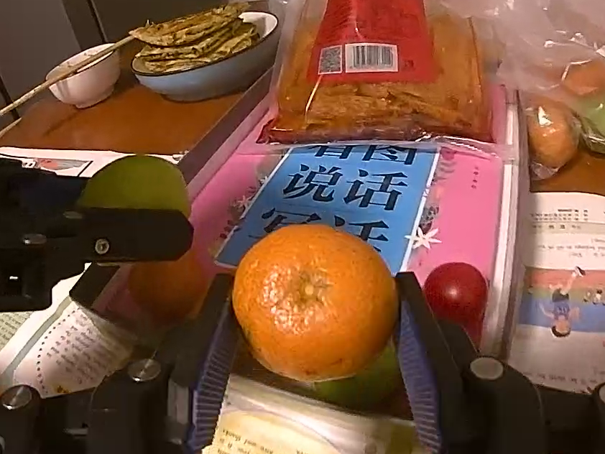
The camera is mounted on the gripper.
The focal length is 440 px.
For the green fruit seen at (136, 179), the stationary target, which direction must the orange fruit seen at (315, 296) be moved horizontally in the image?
Left

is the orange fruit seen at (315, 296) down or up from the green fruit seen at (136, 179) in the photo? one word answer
Down

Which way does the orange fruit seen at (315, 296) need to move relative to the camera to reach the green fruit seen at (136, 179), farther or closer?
Farther

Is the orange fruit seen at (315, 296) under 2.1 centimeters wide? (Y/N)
N

